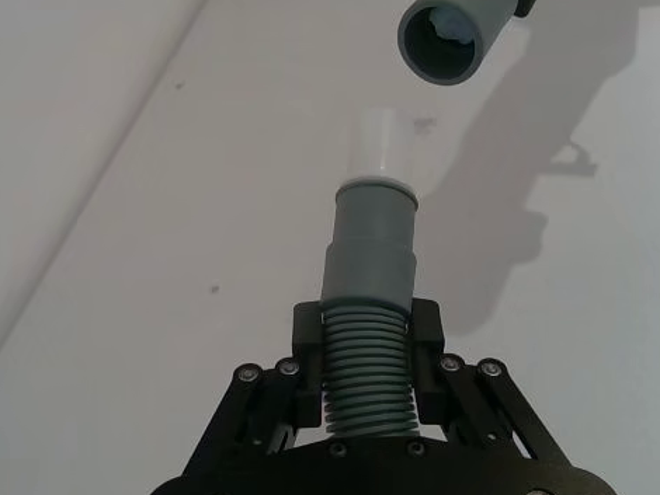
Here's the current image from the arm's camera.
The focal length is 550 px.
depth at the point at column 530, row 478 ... 10 centimeters
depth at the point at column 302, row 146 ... 43 centimeters
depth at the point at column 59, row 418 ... 30 centimeters
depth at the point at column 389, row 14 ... 55 centimeters
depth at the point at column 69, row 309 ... 36 centimeters
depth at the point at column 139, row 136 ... 50 centimeters
